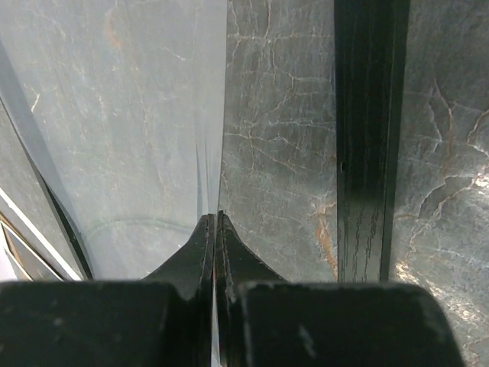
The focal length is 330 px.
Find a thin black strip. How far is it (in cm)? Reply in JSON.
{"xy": [370, 19], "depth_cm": 10.8}
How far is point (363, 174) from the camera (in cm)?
13.4
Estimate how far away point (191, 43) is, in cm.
15.8
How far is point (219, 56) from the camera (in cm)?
15.2
